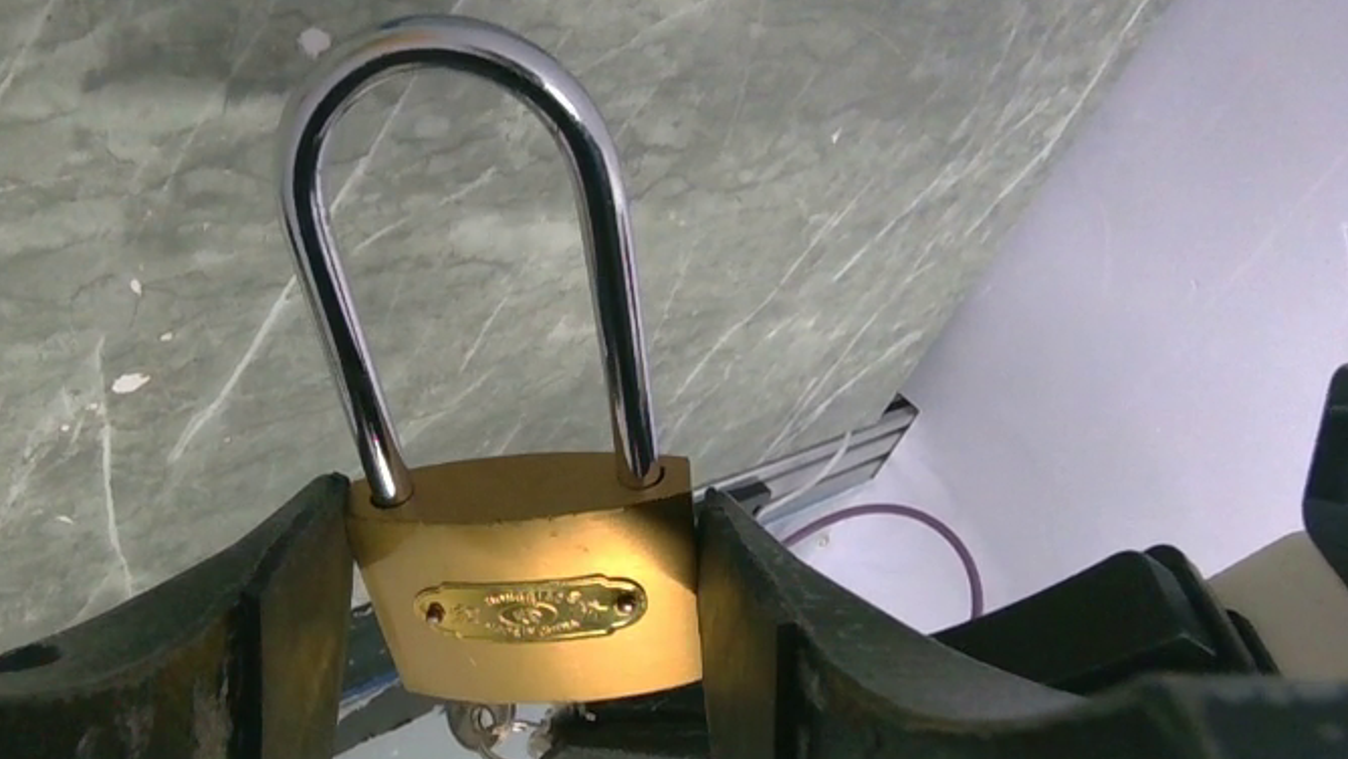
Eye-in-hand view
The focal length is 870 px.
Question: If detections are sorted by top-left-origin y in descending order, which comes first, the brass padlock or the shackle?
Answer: The brass padlock.

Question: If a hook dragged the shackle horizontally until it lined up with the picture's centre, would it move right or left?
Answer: Right.

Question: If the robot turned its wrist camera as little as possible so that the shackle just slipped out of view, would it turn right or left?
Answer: Right.

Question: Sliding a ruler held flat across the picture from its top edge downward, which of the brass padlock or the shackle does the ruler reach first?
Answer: The shackle.

